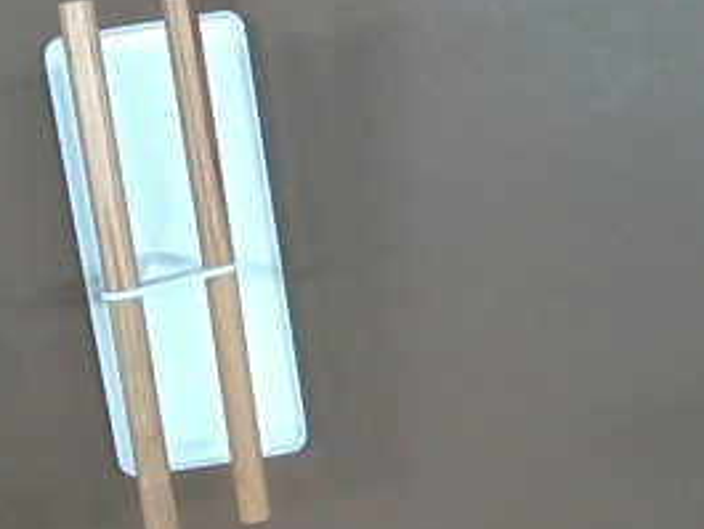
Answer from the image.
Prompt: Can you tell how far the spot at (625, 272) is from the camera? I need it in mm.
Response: ~586 millimetres

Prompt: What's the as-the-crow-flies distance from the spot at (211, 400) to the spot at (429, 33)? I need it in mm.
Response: ~227 millimetres

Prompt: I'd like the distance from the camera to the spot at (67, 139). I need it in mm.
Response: ~536 millimetres

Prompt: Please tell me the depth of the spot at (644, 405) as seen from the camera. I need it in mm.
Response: ~597 millimetres

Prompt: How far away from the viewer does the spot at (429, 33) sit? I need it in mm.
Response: ~557 millimetres

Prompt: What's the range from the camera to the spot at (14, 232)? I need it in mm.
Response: ~540 millimetres

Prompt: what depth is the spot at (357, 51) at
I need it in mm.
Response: ~553 millimetres

